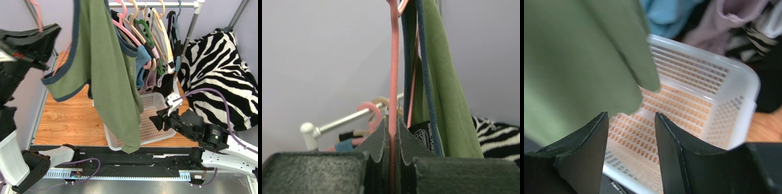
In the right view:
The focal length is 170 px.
remaining gripper advance to the white basket at x=744, y=80 ... 13.3 centimeters.
the white basket at x=744, y=80 lateral displacement from the gripper axis ... Right by 20.0 centimeters.
